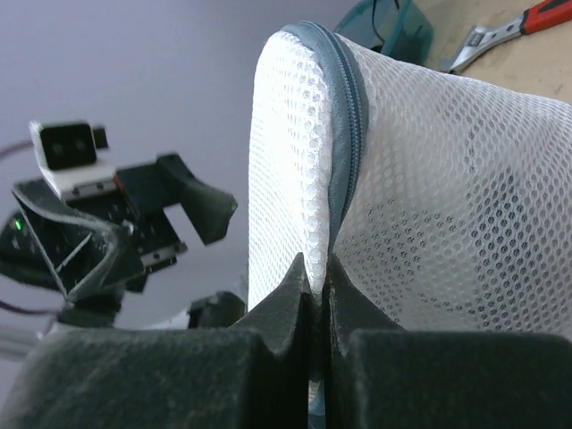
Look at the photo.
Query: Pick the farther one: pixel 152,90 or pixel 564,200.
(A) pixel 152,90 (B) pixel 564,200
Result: (A)
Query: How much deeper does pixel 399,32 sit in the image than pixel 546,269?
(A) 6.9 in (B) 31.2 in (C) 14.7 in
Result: (C)
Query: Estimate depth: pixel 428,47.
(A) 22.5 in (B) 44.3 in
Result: (A)
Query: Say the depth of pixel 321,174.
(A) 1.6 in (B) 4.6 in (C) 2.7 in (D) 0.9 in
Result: (B)
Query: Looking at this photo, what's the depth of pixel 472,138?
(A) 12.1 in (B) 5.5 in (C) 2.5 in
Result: (B)
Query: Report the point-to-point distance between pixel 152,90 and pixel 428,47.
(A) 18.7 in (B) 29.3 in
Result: (A)
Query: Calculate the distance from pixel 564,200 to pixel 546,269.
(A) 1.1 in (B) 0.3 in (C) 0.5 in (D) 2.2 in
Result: (A)
